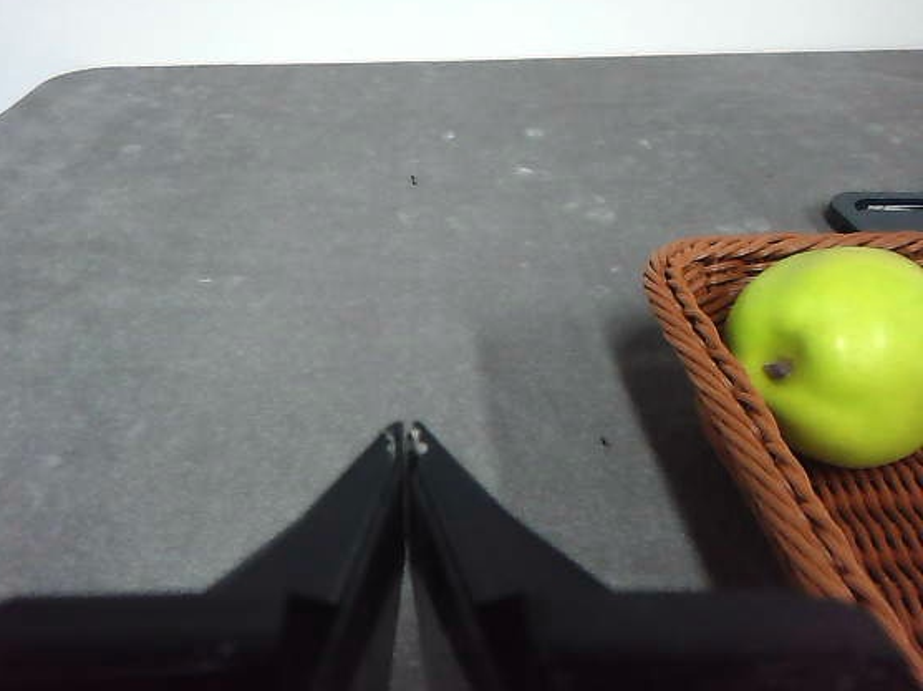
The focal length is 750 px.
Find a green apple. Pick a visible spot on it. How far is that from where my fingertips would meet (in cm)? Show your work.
Where the fingertips would meet: pixel (404, 447), depth ≈ 13.3 cm
Green apple: pixel (826, 328), depth ≈ 22.9 cm
Forward = object depth - fingertip depth = 22.9 - 13.3 = 9.6 cm
Right of the fingertips ≈ 12.8 cm
Down from the fingertips ≈ -1.7 cm
Total distance = √(forward² + right² + down²) = √(9.6² + 12.8² + (-1.7)²) = 16.1 cm
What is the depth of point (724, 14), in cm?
70.9
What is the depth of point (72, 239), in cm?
43.6
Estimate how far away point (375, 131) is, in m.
0.575
